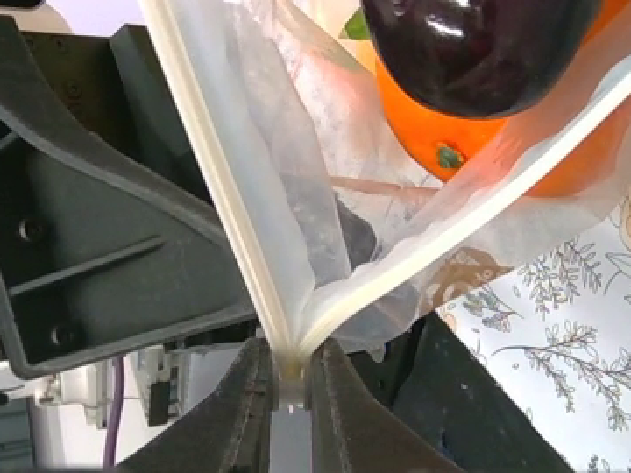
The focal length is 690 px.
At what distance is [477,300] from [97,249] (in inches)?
8.13

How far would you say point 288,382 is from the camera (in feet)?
0.435

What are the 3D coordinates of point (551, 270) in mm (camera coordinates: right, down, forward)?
(96, 14, 283)

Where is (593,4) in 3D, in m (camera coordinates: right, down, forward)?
(0.054, -0.045, 0.136)

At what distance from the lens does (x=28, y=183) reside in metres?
0.176

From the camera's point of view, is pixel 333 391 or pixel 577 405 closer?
pixel 333 391

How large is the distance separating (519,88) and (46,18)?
171 millimetres

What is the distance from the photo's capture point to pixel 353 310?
14.2cm

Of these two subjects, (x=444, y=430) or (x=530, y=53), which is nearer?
(x=530, y=53)

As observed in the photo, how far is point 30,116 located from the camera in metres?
0.165

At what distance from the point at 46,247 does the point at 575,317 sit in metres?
0.200

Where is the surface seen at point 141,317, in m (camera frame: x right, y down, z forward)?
(-0.042, 0.020, 0.165)

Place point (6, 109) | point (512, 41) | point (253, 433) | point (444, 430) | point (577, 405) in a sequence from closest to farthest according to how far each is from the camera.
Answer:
point (253, 433) → point (512, 41) → point (6, 109) → point (577, 405) → point (444, 430)

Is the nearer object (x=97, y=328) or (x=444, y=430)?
(x=97, y=328)

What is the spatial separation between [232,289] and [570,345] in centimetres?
17.7

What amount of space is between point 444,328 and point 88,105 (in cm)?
21.8

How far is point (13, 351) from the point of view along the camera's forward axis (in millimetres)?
170

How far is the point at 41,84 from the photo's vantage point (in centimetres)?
17.7

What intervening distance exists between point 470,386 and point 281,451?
0.288 m

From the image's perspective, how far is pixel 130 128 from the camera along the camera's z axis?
0.719ft

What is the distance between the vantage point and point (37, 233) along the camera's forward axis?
6.86 inches

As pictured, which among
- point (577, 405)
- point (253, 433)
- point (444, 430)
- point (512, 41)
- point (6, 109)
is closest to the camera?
point (253, 433)

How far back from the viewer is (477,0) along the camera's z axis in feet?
0.422
